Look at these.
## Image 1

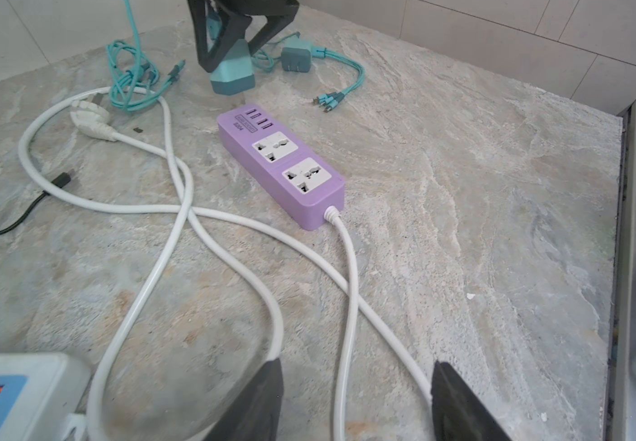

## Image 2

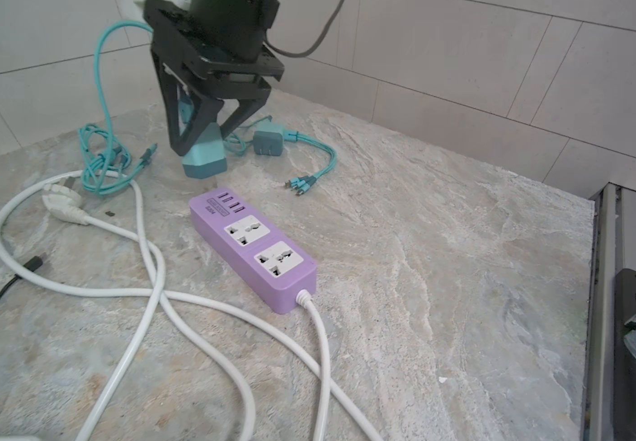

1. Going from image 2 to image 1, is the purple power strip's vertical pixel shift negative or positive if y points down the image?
Negative
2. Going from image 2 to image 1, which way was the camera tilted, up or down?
Down
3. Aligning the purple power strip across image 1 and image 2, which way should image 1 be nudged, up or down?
Down
